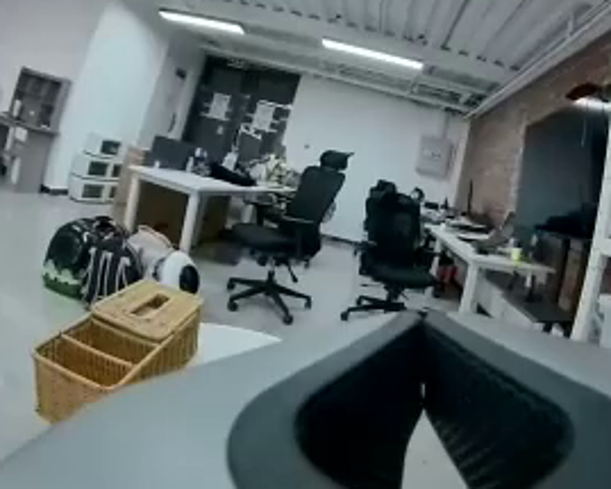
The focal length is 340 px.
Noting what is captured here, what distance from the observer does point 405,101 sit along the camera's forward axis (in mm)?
4496

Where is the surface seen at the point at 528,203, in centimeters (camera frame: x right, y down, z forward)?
(133.7, -19.3, 179.4)

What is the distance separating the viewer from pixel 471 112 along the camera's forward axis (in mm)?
4065

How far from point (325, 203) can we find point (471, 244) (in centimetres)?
118.0

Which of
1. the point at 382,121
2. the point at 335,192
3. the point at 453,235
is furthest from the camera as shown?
the point at 382,121

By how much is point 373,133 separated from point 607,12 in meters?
3.522

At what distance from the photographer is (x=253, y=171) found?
11.558 ft

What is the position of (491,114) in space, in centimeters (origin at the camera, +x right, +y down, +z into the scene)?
(242.6, -165.4, 382.6)

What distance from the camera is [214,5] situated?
149.03 inches

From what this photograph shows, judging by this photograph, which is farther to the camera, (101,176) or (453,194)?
(453,194)

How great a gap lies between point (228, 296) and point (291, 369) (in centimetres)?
264.2

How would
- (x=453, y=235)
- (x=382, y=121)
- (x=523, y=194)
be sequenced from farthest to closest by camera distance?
1. (x=382, y=121)
2. (x=453, y=235)
3. (x=523, y=194)

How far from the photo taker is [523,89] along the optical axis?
9.653ft

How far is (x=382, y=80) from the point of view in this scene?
438.8 cm

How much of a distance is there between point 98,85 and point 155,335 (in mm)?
4404

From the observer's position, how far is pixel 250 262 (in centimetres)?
351.7

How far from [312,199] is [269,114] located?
2.847 m

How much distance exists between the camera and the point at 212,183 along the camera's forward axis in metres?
2.780

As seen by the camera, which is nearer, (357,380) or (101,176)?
(357,380)

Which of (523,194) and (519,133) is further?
(519,133)

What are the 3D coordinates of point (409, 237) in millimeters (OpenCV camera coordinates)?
(919, -38, 3008)

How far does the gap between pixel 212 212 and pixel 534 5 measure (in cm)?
378.2

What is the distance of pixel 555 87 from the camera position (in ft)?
7.407
